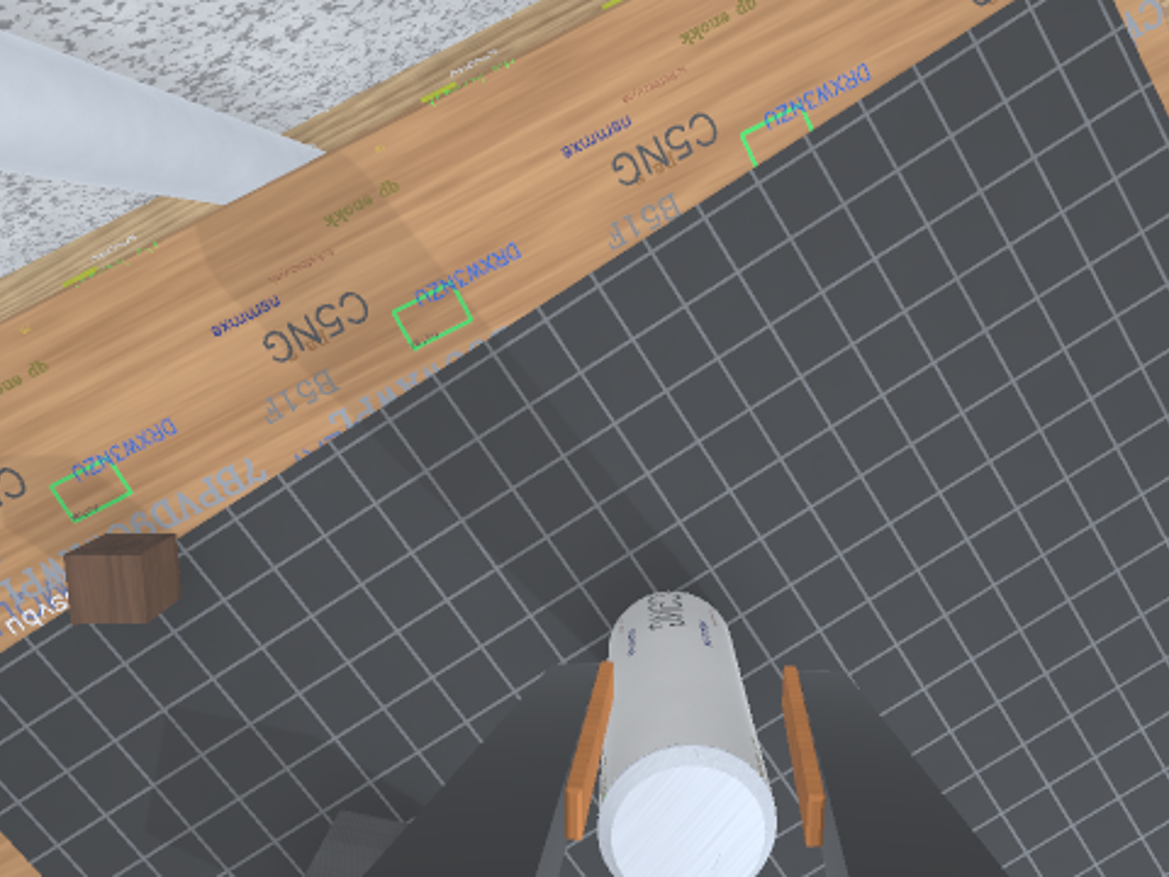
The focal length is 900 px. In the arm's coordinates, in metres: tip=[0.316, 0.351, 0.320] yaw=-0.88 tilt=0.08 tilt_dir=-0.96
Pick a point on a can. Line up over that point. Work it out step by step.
Can: pixel (680, 749)
Spot straight below the gripper: (656, 418)
Offset right in the picture ≈ 0.005 m
Offset up in the picture ≈ -0.076 m
Picture right, in the arm's axes = (cos(yaw), sin(yaw)) = (cos(-0.88), sin(-0.88)) = (0.637, -0.771)
Picture up, in the arm's axes = (-sin(yaw), cos(yaw)) = (0.771, 0.637)
Move = offset right × picture right + offset up × picture up = 0.005 × (0.637, -0.771) + (-0.076) × (0.771, 0.637) = (-0.055, -0.052) m
Goal = tip + move = (0.316, 0.351) + (-0.055, -0.052) = (0.261, 0.299) m
Distance to move = √((-0.055)² + (-0.052)²) = 0.076 m
Already lined up (within 0.02 m)? 0.076 ≥ 0.02, so no
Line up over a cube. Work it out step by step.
Cube: pixel (122, 578)
Spot straight below the gripper: (656, 418)
Offset right in the picture ≈ -0.202 m
Offset up in the picture ≈ -0.060 m
Picture right, in the arm's axes = (cos(yaw), sin(yaw)) = (cos(-0.88), sin(-0.88)) = (0.637, -0.771)
Picture up, in the arm's axes = (-sin(yaw), cos(yaw)) = (0.771, 0.637)
Move = offset right × picture right + offset up × picture up = -0.202 × (0.637, -0.771) + (-0.060) × (0.771, 0.637) = (-0.175, 0.118) m
Goal = tip + move = (0.316, 0.351) + (-0.175, 0.118) = (0.141, 0.469) m
Distance to move = √((-0.175)² + 0.118²) = 0.211 m
Already lined up (within 0.02 m)? 0.211 ≥ 0.02, so no
